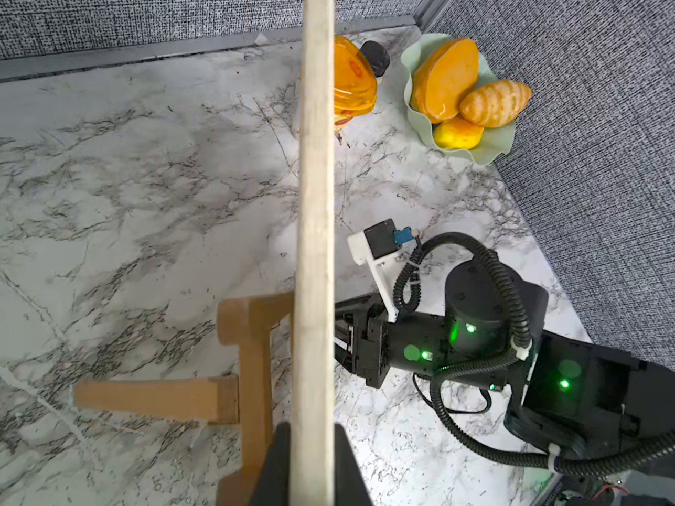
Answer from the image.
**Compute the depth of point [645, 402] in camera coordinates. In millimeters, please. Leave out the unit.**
253

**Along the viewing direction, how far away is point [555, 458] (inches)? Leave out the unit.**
10.5

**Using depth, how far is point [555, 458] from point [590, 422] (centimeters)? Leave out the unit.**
3.4

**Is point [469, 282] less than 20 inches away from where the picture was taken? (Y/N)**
Y.

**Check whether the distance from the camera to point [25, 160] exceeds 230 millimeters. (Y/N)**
Y.

